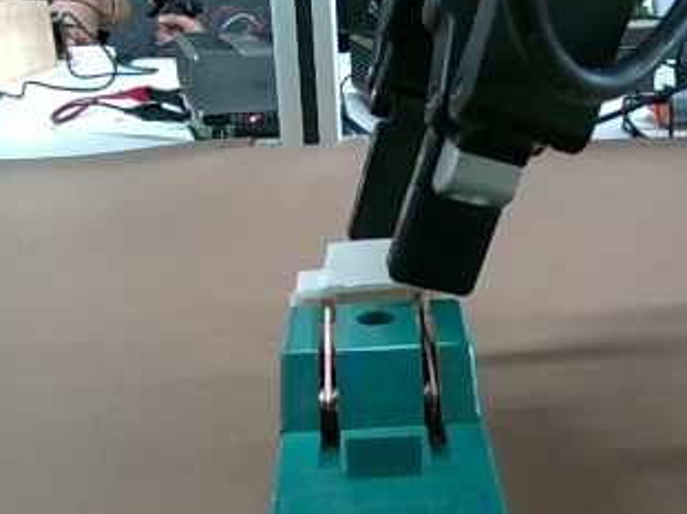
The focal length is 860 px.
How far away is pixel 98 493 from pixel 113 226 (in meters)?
0.24

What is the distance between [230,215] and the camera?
442 mm

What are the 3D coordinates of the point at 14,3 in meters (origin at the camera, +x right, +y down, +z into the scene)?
(-0.371, -0.289, 1.041)

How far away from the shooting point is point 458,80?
0.18 m

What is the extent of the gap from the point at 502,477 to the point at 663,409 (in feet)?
0.19

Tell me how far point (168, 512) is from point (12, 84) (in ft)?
2.86

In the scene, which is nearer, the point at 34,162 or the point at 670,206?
the point at 670,206

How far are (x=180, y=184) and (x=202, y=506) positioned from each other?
12.73 inches

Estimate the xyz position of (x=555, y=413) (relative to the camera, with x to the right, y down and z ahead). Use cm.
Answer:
(6.0, 4.4, 23.5)

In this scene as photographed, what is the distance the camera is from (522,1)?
135 mm

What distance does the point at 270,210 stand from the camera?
1.466ft

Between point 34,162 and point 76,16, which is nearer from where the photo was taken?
point 34,162

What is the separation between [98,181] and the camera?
52.1cm

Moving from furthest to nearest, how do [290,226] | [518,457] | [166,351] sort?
1. [290,226]
2. [166,351]
3. [518,457]

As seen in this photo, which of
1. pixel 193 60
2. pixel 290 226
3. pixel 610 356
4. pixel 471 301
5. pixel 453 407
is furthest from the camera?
pixel 193 60

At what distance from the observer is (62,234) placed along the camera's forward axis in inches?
16.62

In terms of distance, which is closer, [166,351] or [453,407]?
[453,407]

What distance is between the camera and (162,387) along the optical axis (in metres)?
0.27

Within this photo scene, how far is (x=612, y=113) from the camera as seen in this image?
0.66 m

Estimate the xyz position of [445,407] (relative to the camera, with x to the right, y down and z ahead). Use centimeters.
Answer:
(2.1, 3.1, 17.1)

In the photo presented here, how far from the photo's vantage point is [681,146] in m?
0.56

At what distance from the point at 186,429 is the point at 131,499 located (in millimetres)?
34

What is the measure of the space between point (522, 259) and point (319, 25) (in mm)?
242
